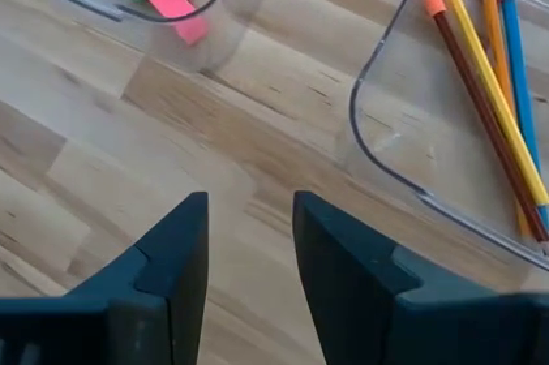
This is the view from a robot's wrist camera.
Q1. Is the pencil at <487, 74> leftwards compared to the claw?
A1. Nope

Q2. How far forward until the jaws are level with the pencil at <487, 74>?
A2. 0.174 m

